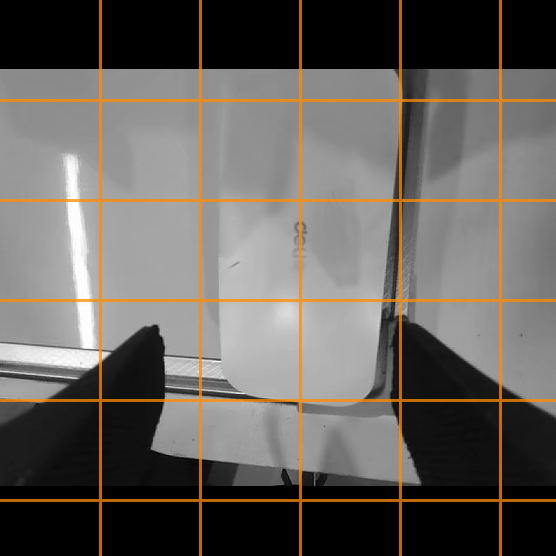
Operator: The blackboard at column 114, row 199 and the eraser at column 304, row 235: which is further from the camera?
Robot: The blackboard
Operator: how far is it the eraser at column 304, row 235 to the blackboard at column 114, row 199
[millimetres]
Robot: 100 mm
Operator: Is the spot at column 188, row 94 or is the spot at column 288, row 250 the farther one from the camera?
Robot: The spot at column 188, row 94
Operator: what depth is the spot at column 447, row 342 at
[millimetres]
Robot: 199 mm
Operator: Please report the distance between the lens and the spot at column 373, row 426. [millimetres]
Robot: 217 mm
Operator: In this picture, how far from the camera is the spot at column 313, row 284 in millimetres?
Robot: 158 mm
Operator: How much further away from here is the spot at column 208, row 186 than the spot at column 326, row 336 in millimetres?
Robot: 28 mm
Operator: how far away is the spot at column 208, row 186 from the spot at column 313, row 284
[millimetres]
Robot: 70 mm
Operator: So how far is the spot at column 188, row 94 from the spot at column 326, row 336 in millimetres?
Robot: 117 mm
